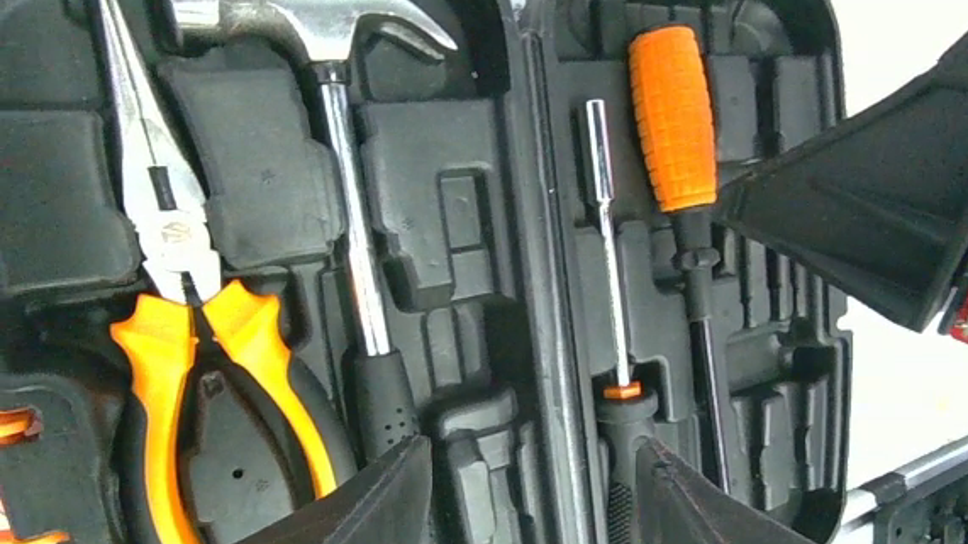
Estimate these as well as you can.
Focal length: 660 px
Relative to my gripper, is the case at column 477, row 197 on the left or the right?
I'm going with left.

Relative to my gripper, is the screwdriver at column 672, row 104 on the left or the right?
I'm going with right.

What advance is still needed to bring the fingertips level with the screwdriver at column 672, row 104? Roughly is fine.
14 centimetres along the approach axis.

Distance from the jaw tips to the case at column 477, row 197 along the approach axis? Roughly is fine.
I'd say 9 centimetres.

